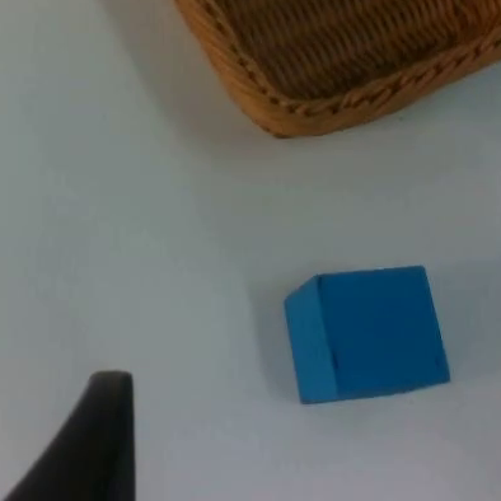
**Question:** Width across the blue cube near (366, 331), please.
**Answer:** Looks like 64mm.

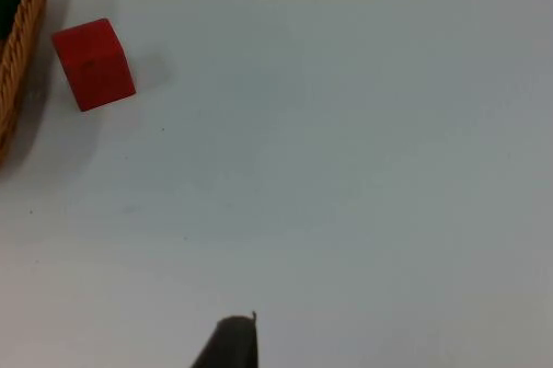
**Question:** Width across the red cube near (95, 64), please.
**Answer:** Looks like 49mm.

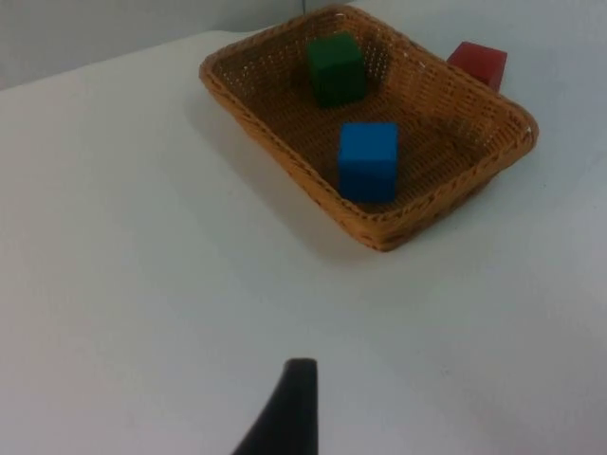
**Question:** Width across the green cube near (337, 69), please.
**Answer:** Looks like 56mm.

